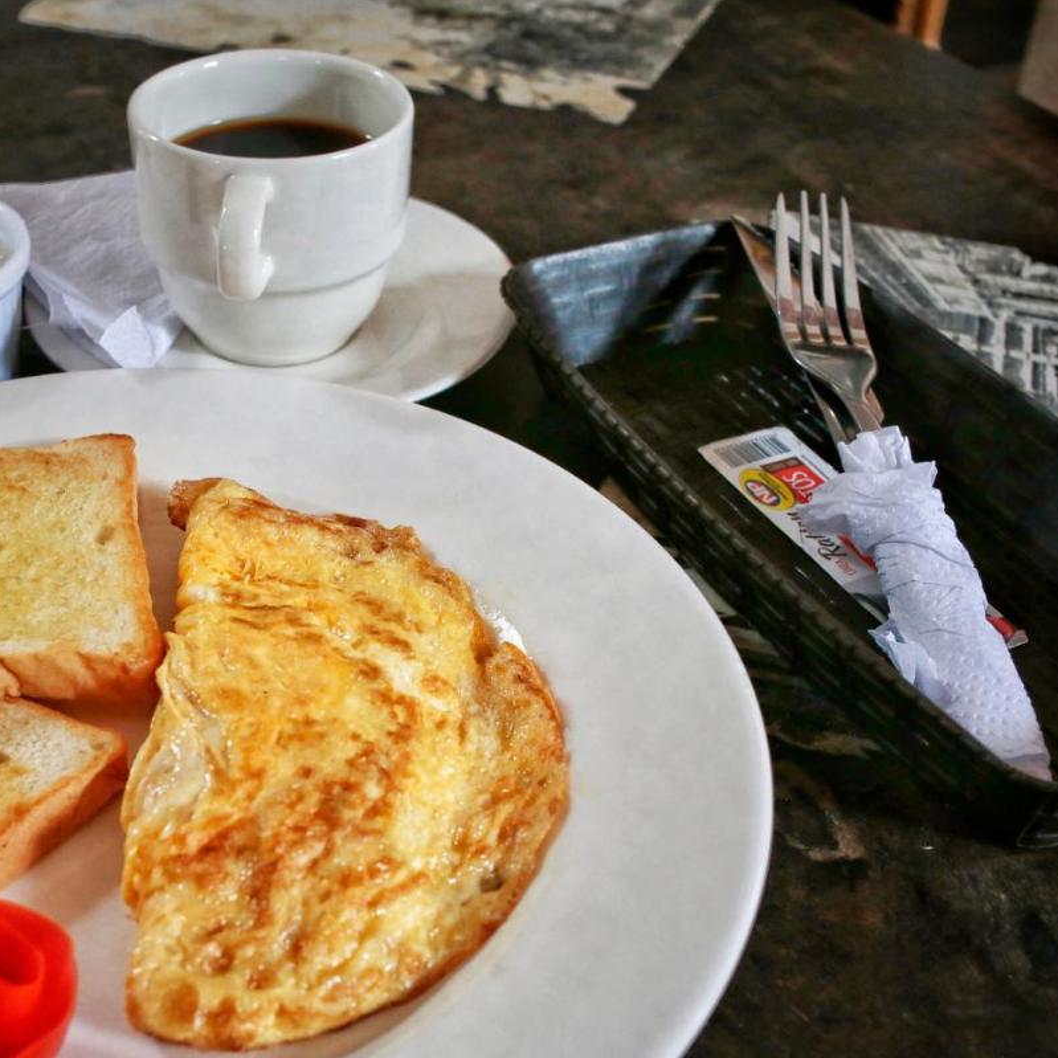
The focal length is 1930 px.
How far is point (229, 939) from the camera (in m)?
0.40
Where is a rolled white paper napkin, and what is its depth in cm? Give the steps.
Location: (930, 596)
Edge pixels: (849, 444), (1036, 776)
Apparent span = sqrt((1036 - 849)^2 + (776 - 444)^2) = 381 px
Physical span: about 9.3 cm
Distance from the camera = focal length * physical span / apparent span = 1930 * 9.3 / 381 = 47.1 cm
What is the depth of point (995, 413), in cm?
51.2
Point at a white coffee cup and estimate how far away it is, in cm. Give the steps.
Location: (273, 209)
Edge pixels: (265, 50), (280, 362)
Apparent span = sqrt((280 - 265)^2 + (362 - 50)^2) = 312 px
Physical span: about 8.6 cm
Distance from the camera = focal length * physical span / apparent span = 1930 * 8.6 / 312 = 53.2 cm
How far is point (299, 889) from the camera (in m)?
0.41
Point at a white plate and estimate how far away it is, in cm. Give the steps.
Location: (400, 329)
Edge pixels: (57, 366), (501, 298)
Apparent span = sqrt((501 - 57)^2 + (366 - 298)^2) = 449 px
Physical span: about 13.3 cm
Distance from the camera = focal length * physical span / apparent span = 1930 * 13.3 / 449 = 57.2 cm
